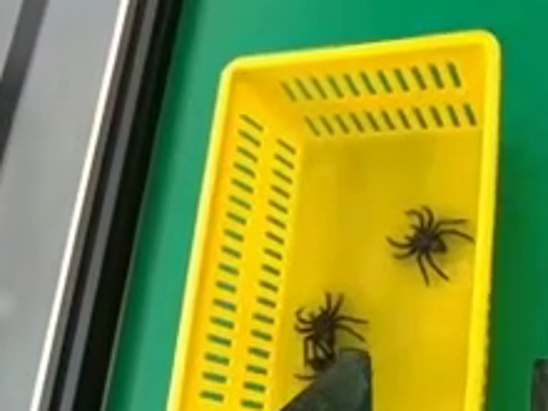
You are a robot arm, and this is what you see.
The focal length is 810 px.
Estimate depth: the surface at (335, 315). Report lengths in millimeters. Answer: 327 millimeters
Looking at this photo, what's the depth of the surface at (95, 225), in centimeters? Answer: 39.8 centimeters
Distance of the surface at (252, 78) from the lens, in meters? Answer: 0.333 meters
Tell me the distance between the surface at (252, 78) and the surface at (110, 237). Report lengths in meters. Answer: 0.112 meters
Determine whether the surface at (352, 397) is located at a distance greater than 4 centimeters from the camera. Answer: Yes
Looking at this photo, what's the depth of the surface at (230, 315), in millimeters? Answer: 317 millimeters
